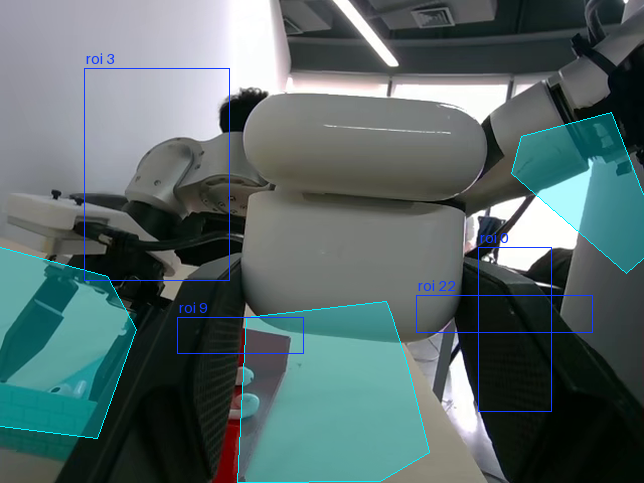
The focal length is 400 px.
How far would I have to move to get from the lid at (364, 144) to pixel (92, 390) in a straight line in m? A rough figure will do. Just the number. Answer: 0.24
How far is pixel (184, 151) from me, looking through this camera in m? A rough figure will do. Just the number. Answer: 0.31
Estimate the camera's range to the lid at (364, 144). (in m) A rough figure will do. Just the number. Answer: 0.08
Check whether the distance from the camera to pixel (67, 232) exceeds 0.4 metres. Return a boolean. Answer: false
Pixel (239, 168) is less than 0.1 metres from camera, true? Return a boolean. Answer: false
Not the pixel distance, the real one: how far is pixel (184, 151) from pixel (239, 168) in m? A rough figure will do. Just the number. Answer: 0.06
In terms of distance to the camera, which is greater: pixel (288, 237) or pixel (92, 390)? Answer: pixel (92, 390)
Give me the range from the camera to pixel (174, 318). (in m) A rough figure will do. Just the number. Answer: 0.07
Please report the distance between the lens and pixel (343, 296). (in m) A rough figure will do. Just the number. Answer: 0.09
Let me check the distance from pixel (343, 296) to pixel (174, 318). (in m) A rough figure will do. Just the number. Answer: 0.04
